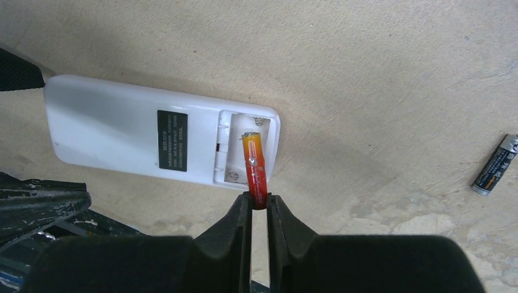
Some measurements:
Which direction, as seen by the camera, would carry the reddish-orange battery at [252, 148] toward the dark battery at [488, 178] rather than away from it: right or left? -> right
Suppose the robot is aiming for the reddish-orange battery at [252, 148] but is positioned above the dark battery at [488, 178] by mistake. To fix this, should it move left or right? -> left
